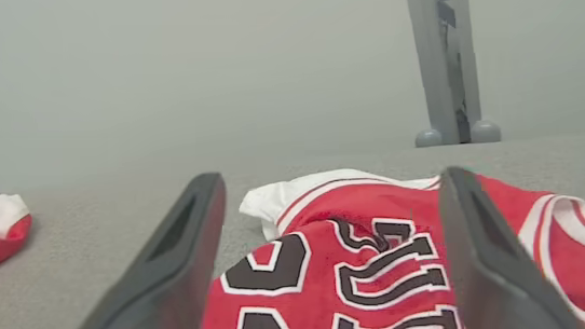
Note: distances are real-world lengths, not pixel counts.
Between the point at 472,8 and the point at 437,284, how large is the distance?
0.474 metres

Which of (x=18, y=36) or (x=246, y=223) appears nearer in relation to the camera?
(x=246, y=223)

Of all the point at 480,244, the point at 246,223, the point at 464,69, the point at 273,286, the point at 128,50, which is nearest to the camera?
the point at 480,244

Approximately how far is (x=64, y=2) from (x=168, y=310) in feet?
2.592

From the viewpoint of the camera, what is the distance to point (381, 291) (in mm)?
246

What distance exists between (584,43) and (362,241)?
476mm

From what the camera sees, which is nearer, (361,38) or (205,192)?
(205,192)

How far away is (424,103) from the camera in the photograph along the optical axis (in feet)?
2.251

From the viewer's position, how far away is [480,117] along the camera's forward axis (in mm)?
681

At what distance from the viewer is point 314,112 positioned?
740 millimetres

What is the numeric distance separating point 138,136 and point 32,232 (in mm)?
394

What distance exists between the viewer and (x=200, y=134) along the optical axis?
0.819 m

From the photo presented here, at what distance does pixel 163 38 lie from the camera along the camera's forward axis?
0.750 meters

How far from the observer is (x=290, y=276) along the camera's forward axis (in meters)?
0.250

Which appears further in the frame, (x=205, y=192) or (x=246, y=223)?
(x=246, y=223)

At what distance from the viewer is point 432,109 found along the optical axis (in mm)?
693

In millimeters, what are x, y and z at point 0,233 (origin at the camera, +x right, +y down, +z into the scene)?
(-234, 54, 450)

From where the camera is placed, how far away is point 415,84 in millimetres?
677

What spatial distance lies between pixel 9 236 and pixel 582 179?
0.439 m

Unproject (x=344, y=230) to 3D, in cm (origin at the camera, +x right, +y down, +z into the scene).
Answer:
(2.7, 3.3, 27.8)

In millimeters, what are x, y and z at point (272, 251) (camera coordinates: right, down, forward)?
(-9, 40, 258)

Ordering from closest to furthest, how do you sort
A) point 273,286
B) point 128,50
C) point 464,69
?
point 273,286, point 464,69, point 128,50
